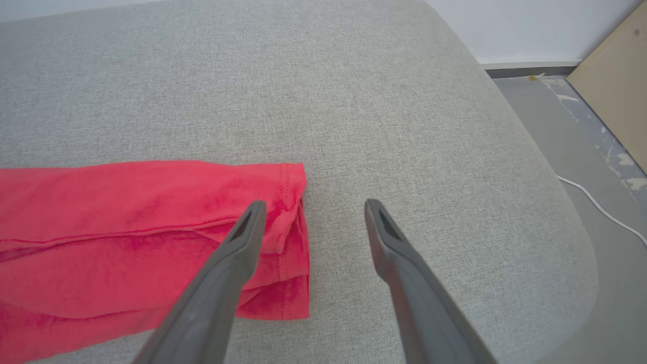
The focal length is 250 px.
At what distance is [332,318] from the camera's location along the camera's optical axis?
0.171 metres

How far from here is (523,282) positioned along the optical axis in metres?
0.193

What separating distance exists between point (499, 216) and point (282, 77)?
9.47 inches

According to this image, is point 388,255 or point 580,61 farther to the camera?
point 580,61

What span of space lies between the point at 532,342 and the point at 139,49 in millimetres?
449

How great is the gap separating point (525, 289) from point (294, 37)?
0.336m

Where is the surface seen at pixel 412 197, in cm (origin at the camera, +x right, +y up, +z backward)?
(7.3, 0.2, -20.7)

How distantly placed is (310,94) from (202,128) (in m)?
0.104

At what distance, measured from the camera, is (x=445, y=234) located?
0.652 feet

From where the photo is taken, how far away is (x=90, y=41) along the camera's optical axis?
0.845 feet

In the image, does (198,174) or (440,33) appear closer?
(198,174)

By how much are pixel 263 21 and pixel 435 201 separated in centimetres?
28.7

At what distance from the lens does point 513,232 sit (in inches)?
8.17

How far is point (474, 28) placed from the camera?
2.059 ft

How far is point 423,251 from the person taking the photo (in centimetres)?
19.2

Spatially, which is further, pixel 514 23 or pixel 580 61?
pixel 580 61

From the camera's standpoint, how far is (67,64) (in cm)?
23.8

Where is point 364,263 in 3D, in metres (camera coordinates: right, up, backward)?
(0.030, -0.047, -0.185)

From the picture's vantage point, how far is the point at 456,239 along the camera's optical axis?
19.8 cm

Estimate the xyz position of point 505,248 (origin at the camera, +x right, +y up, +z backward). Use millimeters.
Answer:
(149, -40, -201)

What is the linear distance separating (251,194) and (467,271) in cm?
17.5

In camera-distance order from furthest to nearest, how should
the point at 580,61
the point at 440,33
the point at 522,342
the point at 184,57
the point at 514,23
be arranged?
the point at 580,61 → the point at 514,23 → the point at 440,33 → the point at 184,57 → the point at 522,342

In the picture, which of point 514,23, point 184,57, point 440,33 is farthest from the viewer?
point 514,23
